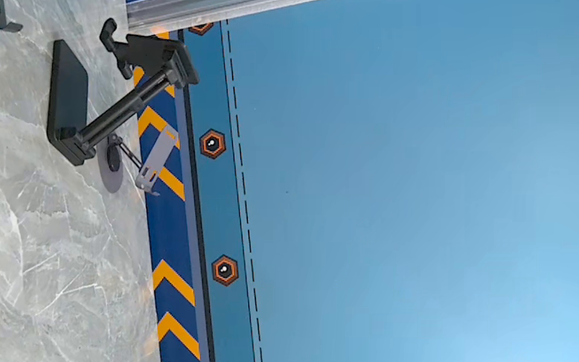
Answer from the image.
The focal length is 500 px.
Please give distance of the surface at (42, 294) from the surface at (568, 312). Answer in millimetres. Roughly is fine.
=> 694
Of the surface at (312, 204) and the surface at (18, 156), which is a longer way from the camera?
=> surface at (312, 204)
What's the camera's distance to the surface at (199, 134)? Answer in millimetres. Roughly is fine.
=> 803
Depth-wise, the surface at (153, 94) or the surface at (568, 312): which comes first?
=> surface at (153, 94)
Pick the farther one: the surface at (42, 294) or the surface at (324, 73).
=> surface at (324, 73)
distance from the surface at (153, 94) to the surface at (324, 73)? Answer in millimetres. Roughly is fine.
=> 371
